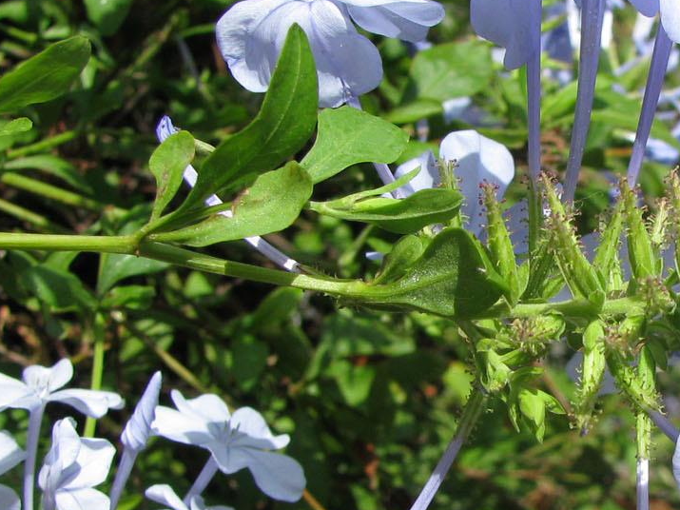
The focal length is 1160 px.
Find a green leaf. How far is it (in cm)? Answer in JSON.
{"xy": [268, 125], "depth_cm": 12.2}
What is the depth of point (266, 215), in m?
0.123
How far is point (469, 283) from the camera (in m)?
0.123
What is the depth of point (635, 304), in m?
0.140
